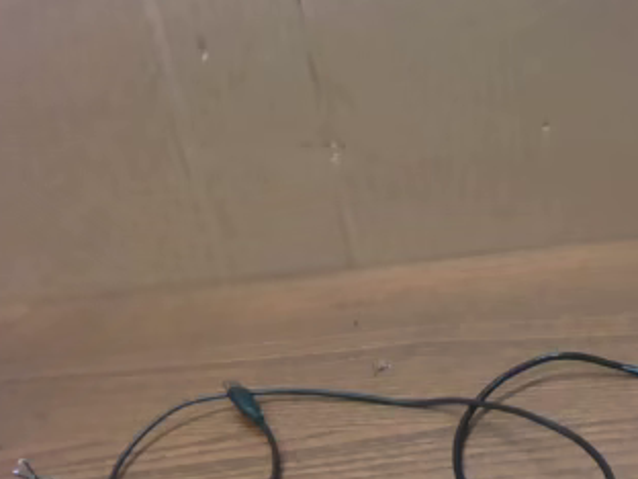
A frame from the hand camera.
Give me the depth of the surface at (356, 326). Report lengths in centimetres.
54 cm
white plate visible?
no
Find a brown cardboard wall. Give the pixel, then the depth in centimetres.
(352, 84), 60 cm
